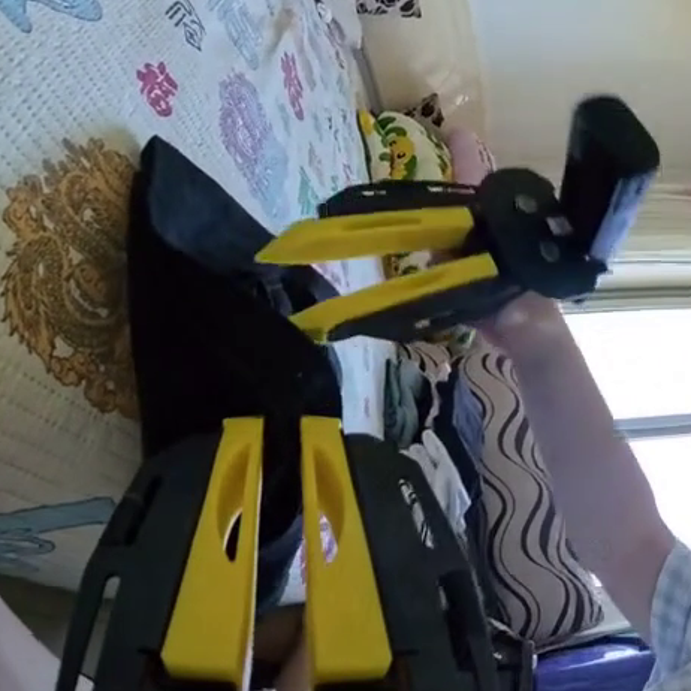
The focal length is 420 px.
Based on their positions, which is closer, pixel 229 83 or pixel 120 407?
pixel 120 407

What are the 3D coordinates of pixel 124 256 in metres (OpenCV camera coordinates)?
(-0.137, -0.060, 0.241)

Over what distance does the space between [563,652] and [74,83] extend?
4.915 ft

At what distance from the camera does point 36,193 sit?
0.567 feet

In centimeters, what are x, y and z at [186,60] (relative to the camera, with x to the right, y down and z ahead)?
(-13.9, -27.9, 33.8)

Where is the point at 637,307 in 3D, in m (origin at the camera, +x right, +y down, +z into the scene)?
(1.638, -0.261, 2.079)

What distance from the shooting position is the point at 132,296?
0.225 metres

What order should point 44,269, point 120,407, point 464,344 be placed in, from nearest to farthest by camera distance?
point 44,269
point 120,407
point 464,344

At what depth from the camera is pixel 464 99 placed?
214.8cm

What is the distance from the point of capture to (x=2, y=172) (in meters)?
0.150

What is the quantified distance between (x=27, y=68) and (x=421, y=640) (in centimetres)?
30.3

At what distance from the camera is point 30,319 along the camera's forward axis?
16.4cm

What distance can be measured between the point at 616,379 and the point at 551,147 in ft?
4.652

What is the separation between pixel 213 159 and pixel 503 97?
239.4 centimetres

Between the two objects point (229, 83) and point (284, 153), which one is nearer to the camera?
point (229, 83)

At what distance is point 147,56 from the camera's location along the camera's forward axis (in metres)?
0.284

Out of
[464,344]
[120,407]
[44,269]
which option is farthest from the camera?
[464,344]

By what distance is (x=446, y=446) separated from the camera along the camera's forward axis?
105.4 cm

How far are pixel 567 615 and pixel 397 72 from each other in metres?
2.443

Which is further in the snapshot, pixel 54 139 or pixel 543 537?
pixel 543 537

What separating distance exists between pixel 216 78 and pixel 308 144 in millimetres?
353

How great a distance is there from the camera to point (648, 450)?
1668 millimetres

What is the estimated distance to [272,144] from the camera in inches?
21.34
